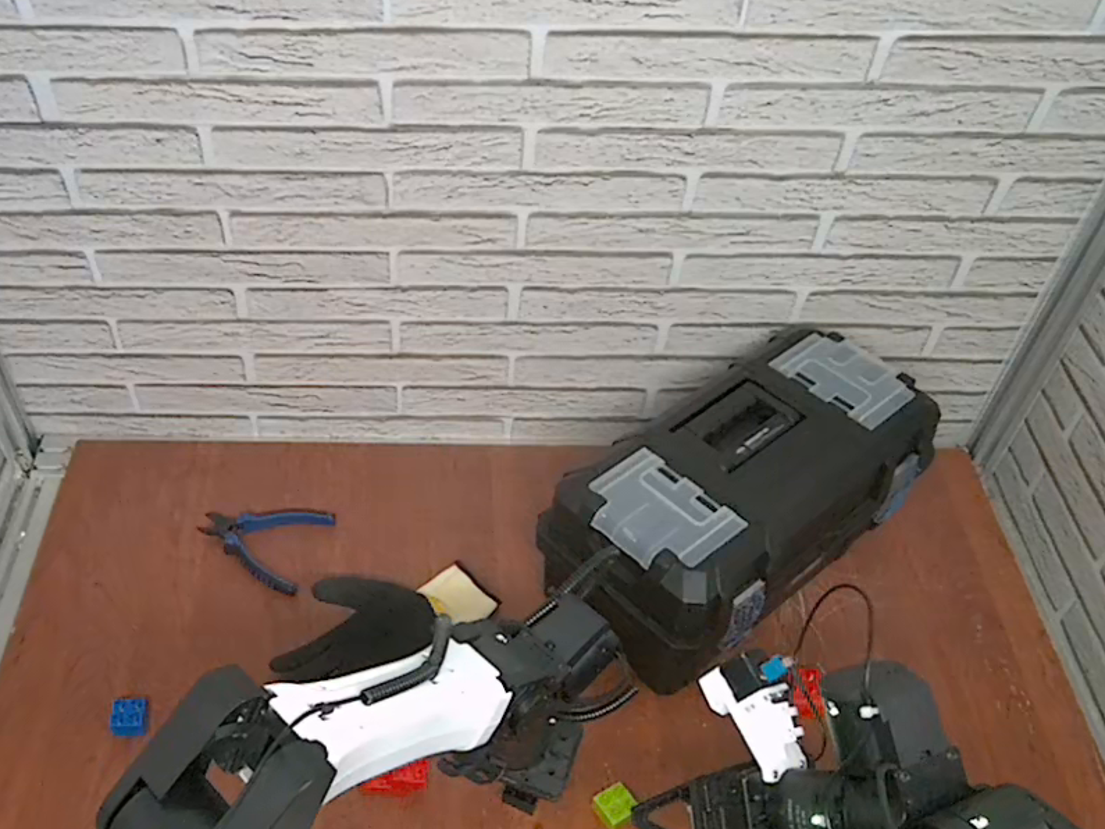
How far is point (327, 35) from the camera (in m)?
0.893
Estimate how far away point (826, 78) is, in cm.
92.1
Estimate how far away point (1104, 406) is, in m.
1.049
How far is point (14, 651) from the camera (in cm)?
104.9
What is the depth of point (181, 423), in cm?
124.9
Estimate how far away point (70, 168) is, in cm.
99.4
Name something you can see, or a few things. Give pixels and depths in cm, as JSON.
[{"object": "black plastic toolbox", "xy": [790, 445], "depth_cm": 99.8}, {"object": "blue handled pliers", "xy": [232, 532], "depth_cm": 112.5}]
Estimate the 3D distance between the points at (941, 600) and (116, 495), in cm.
94.0
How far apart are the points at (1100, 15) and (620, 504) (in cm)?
59.1
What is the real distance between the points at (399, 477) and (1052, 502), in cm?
74.3
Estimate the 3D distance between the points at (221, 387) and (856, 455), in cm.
71.7
